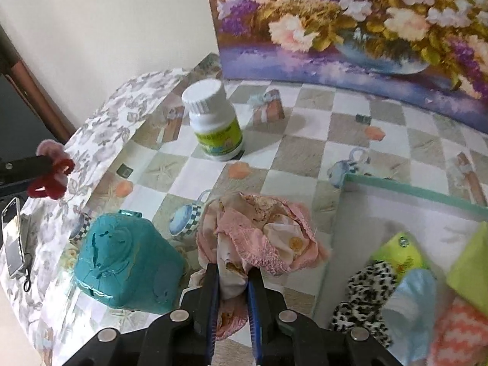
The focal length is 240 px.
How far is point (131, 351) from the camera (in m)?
0.061
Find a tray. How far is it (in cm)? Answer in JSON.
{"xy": [429, 199], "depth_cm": 19.1}
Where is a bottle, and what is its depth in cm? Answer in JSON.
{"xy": [214, 122], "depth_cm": 25.9}
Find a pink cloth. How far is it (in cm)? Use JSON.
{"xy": [256, 233], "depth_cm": 10.6}
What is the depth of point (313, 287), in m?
0.207
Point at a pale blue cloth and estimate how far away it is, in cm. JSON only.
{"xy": [411, 302], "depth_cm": 12.0}
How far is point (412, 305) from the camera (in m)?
0.119
